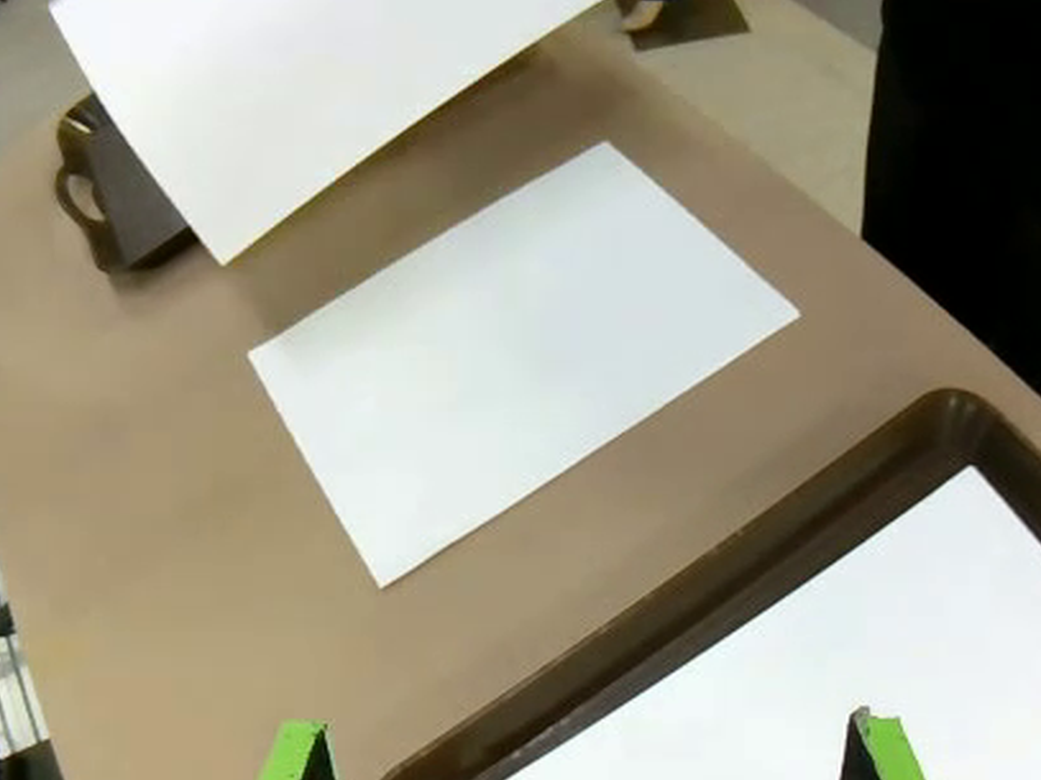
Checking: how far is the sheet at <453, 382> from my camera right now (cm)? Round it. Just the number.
56

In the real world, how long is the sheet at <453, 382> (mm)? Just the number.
293

